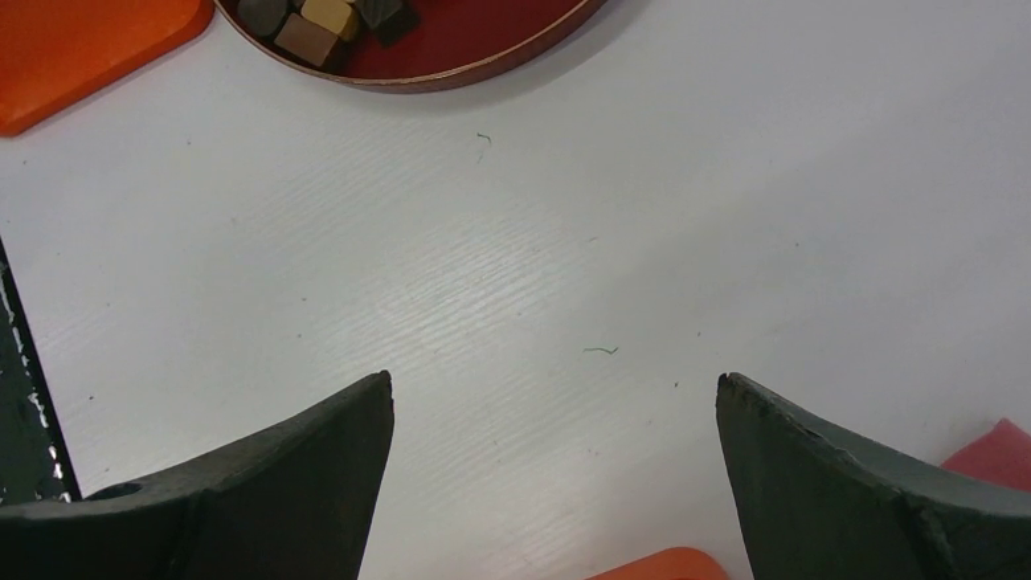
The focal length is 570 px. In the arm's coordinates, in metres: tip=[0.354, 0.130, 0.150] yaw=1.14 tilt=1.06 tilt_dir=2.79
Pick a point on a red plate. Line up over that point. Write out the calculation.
Red plate: at (477, 36)
Where the gripper would land: (596, 398)
Offset right in the picture ≈ -0.065 m
Offset up in the picture ≈ 0.204 m
Picture right, in the arm's axes = (cos(yaw), sin(yaw)) = (cos(1.14), sin(1.14)) = (0.418, 0.909)
Picture up, in the arm's axes = (-sin(yaw), cos(yaw)) = (-0.909, 0.418)
Move = offset right × picture right + offset up × picture up = -0.065 × (0.418, 0.909) + 0.204 × (-0.909, 0.418) = (-0.213, 0.026) m
New position = tip + move = (0.354, 0.130) + (-0.213, 0.026) = (0.141, 0.156) m
Length of the move = √((-0.213)² + 0.026²) = 0.215 m
Lined up before moving (within 0.02 m)? 0.215 ≥ 0.02, so no
